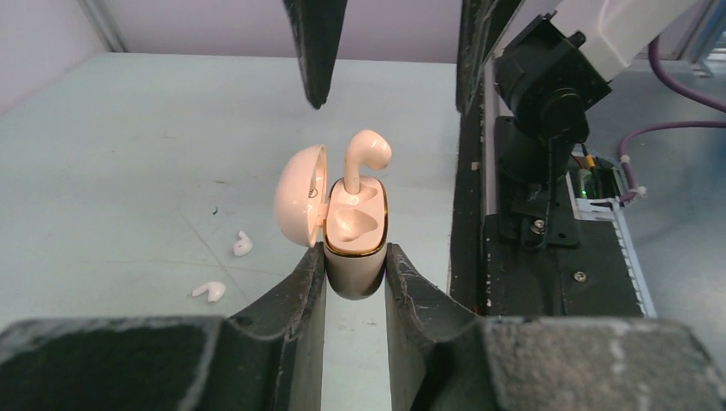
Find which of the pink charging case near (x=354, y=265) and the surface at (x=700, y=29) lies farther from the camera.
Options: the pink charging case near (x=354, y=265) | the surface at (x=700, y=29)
the surface at (x=700, y=29)
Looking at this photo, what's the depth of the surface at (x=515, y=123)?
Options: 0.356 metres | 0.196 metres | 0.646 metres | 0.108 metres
0.356 metres
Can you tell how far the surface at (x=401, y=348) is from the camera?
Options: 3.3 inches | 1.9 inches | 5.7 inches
3.3 inches
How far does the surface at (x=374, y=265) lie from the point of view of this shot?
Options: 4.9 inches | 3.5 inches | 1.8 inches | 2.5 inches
4.9 inches
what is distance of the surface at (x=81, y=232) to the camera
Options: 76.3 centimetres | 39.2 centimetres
39.2 centimetres
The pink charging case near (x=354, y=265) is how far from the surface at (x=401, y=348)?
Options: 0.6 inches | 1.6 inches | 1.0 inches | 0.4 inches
1.6 inches
